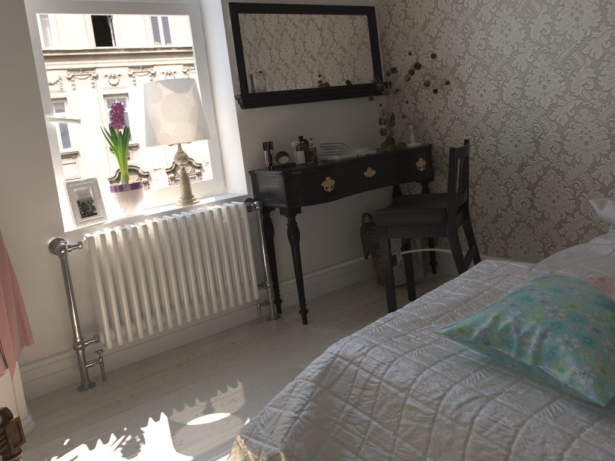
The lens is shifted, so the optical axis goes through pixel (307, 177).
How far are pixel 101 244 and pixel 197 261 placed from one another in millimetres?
467

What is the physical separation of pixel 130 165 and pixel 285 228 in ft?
3.04

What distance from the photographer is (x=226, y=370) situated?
2.37m

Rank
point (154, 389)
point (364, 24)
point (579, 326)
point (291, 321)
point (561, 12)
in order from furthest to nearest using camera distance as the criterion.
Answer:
point (364, 24)
point (291, 321)
point (561, 12)
point (154, 389)
point (579, 326)

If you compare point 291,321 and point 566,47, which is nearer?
point 566,47

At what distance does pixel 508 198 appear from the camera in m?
2.89

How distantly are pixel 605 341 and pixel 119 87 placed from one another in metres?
2.50

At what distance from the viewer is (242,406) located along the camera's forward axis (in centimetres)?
204

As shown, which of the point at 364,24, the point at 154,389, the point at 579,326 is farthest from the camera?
the point at 364,24

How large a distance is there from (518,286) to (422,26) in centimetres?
213

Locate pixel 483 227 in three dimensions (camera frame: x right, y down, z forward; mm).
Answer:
(1015, 288, 3053)

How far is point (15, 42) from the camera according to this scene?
2279 mm

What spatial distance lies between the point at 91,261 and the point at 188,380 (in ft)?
2.21

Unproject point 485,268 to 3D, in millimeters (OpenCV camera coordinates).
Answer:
(541, 276, 1611)

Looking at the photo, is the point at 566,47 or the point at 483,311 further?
the point at 566,47

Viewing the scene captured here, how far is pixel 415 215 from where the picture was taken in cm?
244

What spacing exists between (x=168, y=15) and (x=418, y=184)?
182 cm

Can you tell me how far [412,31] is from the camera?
325 centimetres

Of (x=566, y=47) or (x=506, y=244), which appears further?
(x=506, y=244)

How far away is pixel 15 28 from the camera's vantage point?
89.7 inches

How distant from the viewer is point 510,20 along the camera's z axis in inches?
107

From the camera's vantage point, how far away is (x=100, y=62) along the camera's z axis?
107 inches

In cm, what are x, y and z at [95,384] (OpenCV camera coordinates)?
(-95, 93, 238)
